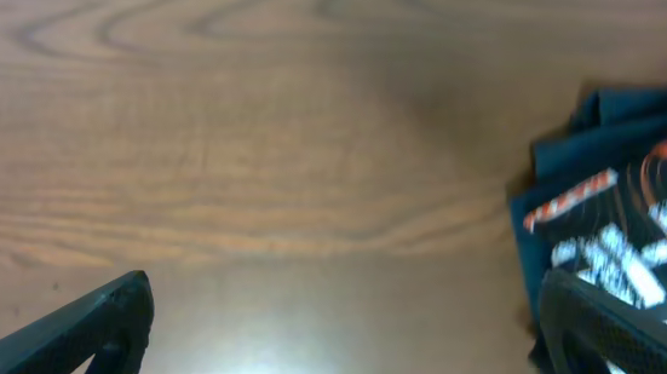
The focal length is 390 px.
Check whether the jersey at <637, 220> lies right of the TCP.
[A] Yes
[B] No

[A]

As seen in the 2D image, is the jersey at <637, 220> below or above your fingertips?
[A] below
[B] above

[B]

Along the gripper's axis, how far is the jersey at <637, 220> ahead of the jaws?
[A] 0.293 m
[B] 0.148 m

[B]

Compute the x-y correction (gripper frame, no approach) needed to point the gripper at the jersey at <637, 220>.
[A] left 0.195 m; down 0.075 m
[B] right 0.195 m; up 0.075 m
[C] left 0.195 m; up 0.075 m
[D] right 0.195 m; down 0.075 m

[D]

